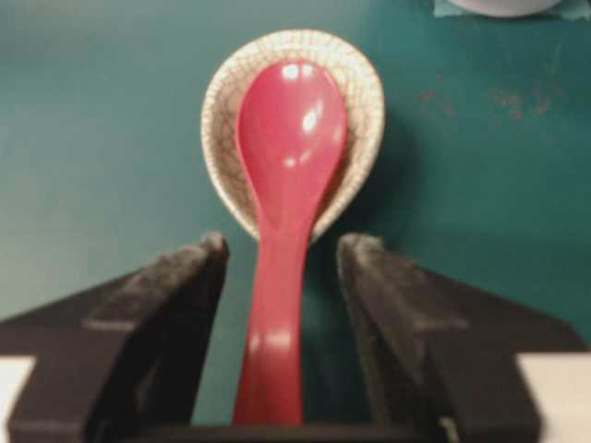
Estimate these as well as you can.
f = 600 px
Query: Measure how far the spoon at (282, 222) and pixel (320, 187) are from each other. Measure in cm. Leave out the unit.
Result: 2.0
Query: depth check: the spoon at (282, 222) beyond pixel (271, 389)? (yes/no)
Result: yes
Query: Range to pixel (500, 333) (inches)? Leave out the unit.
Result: 3.6
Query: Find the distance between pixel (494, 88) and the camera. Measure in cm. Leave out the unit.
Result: 23.6
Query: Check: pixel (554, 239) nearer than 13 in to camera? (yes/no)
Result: yes
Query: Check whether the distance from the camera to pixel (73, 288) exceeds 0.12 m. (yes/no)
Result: yes
